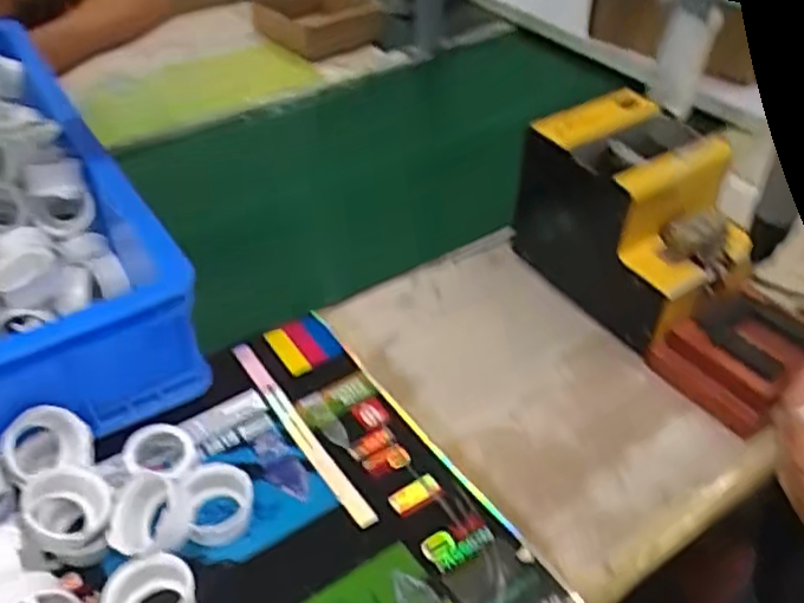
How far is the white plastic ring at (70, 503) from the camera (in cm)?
49.1
